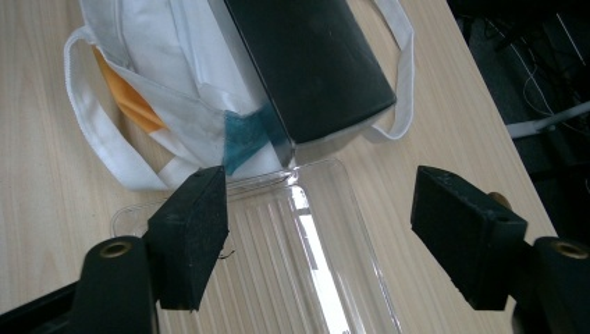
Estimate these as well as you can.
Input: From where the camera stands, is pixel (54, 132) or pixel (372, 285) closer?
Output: Of the two, pixel (54, 132) and pixel (372, 285), the one nearest the camera is pixel (54, 132).
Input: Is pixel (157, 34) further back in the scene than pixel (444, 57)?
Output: no
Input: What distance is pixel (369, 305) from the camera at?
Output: Pixel (369, 305) lies at roughly 28.4 cm from the camera.
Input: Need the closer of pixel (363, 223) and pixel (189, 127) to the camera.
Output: Between pixel (363, 223) and pixel (189, 127), the one that comes first in depth is pixel (189, 127).
